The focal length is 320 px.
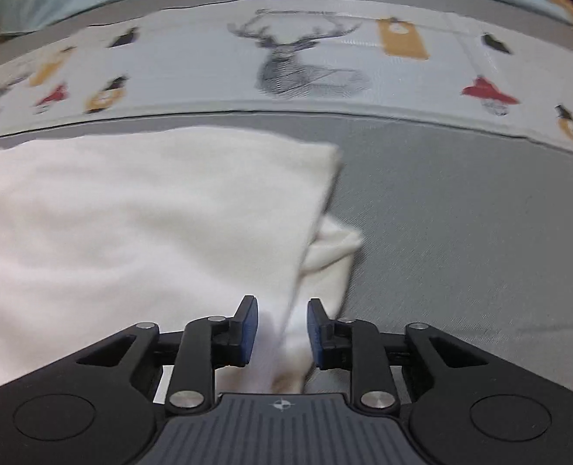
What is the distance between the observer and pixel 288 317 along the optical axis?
17.4 centimetres

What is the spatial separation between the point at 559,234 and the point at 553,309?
2.93 inches

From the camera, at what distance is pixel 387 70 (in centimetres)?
33.0

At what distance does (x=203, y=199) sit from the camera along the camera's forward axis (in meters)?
0.241

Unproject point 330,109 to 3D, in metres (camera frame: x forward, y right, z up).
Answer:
(0.300, 0.043, 0.120)

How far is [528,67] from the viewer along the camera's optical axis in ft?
1.110

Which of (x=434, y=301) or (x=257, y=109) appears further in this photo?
(x=257, y=109)

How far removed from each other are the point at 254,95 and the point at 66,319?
273 mm

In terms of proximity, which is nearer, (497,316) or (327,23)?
(497,316)

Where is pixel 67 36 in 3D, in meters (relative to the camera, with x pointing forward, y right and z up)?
(0.522, -0.504, 0.453)

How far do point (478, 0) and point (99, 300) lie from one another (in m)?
0.804

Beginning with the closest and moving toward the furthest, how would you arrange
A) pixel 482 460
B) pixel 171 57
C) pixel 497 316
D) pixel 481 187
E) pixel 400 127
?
pixel 482 460
pixel 497 316
pixel 481 187
pixel 400 127
pixel 171 57

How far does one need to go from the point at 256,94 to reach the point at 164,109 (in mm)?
102

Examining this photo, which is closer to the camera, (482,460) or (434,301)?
(482,460)

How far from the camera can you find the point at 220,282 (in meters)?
0.185

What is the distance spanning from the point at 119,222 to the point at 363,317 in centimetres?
19.6

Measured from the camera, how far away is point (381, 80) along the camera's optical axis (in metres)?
0.321

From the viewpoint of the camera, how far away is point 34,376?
0.052 meters

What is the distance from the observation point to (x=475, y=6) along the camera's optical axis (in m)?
0.443

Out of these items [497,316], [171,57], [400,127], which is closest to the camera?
[497,316]

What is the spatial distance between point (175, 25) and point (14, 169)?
34.2 centimetres

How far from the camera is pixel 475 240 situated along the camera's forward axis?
22.1 cm

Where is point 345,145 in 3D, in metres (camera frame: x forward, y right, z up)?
(0.276, 0.052, 0.076)
